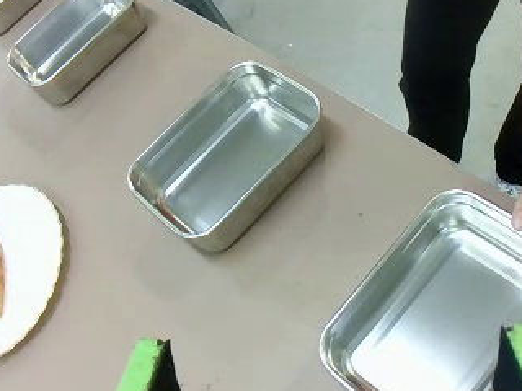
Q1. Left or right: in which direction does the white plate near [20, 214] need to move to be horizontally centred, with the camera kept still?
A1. right

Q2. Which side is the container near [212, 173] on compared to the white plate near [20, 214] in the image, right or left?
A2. right

